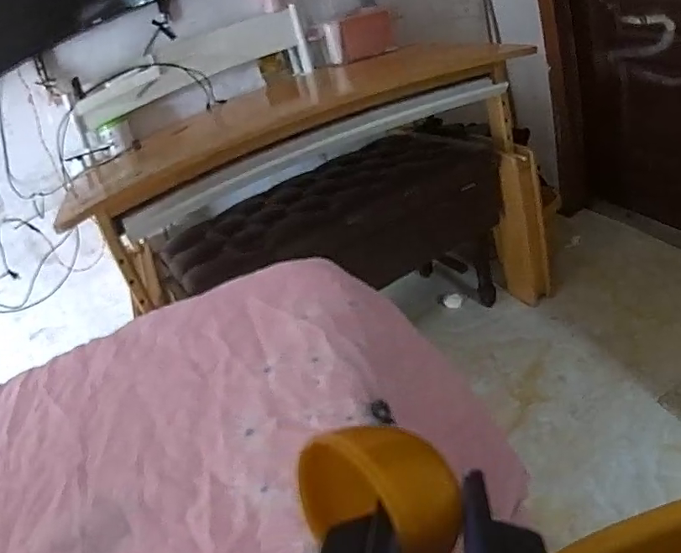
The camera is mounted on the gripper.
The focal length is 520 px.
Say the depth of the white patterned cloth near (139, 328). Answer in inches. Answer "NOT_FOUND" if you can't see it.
NOT_FOUND

Does the dark door near (657, 46) sit beyond the 20 in mark from the camera? Yes or no? Answer "NOT_FOUND" if you can't see it.
Yes.

The spot at pixel (667, 175) is how far from the camera? Answer in inches.
Somewhere near 56.8 in.

Where in the image do you see a wooden desk, and how far from the camera (in inches)? Answer "NOT_FOUND" if you can't see it.
(295, 113), 40.2 in

Tell me how far into the scene the spot at pixel (512, 169) sits, measured from the camera. Answer in inches.
That's 50.0 in.

